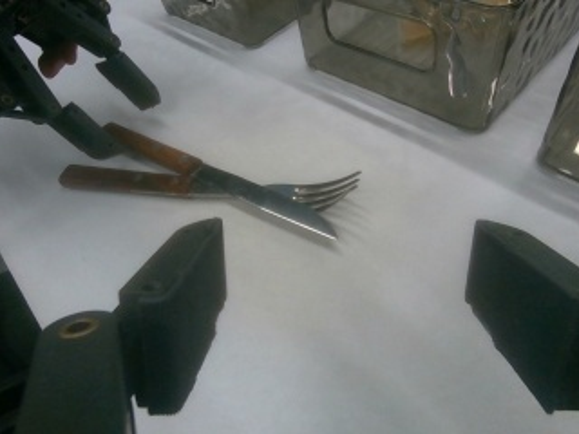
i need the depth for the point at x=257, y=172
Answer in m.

Depth: 0.249m.

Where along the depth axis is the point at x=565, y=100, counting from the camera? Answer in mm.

Looks like 175mm.

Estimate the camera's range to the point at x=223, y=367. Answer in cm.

It's about 17.8cm away.

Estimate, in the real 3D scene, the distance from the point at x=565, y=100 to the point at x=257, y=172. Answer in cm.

Somewhere around 16.7cm.

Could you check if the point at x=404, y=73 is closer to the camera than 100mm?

No.

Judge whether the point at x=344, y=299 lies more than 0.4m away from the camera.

No.

